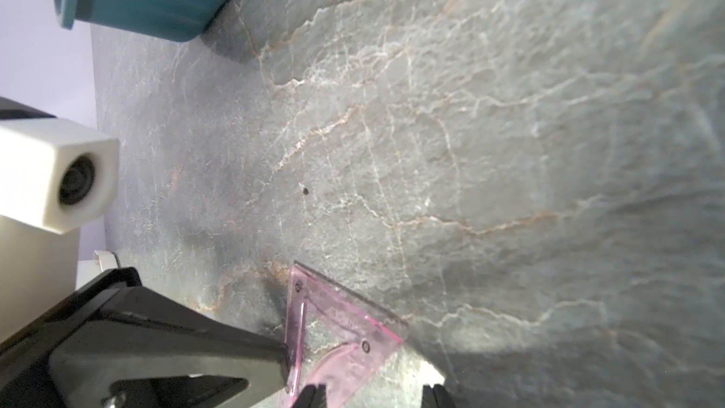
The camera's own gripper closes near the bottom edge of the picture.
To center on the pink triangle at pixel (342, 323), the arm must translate left.
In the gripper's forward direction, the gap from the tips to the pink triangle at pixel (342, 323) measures 1.5 in.
